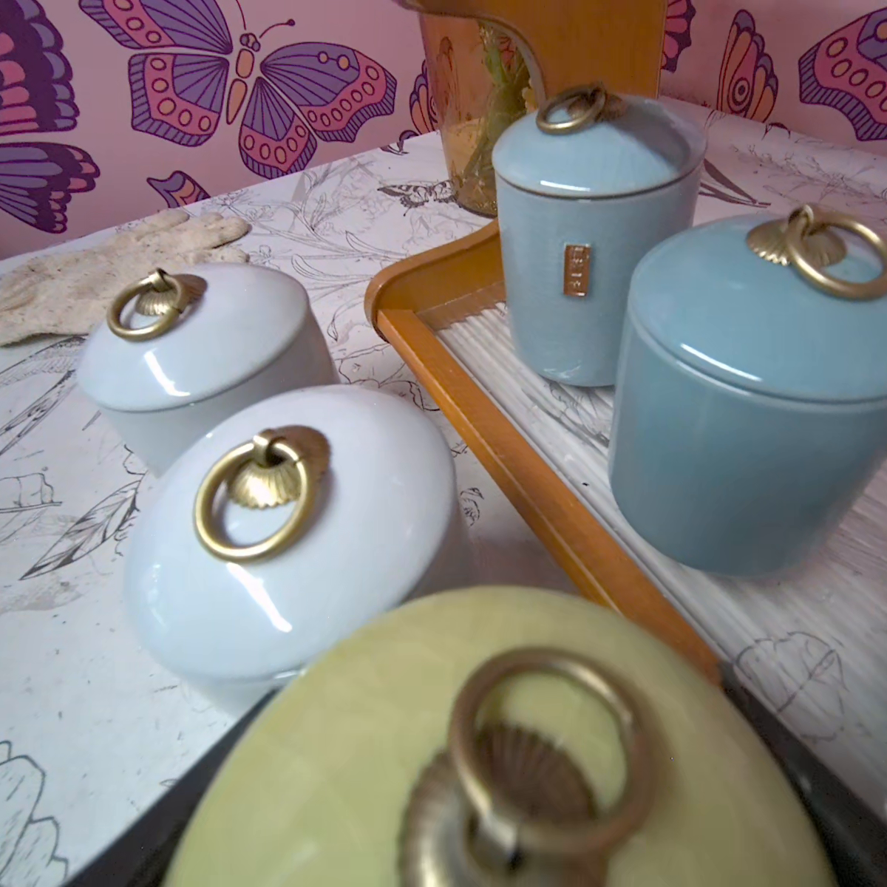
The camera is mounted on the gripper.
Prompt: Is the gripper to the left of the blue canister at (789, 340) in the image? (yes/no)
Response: Yes

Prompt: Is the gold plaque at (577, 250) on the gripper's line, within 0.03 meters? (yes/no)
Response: No

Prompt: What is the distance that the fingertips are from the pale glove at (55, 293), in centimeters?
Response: roughly 41.9 centimeters

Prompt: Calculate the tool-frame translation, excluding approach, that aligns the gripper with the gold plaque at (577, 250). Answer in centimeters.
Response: Aligning the claw with the gold plaque at (577, 250) in the end effector's frame takes 2.5 centimeters to the right and 6.3 centimeters up.

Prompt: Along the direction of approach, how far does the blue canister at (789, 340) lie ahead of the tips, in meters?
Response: Roughly 0.044 meters.

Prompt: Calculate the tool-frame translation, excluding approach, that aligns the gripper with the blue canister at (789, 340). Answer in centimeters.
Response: The gripper should go 6.2 centimeters to the right and 5.7 centimeters up.

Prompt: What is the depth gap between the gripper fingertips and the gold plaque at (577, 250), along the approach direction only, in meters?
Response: 0.127 meters from the fingertips.

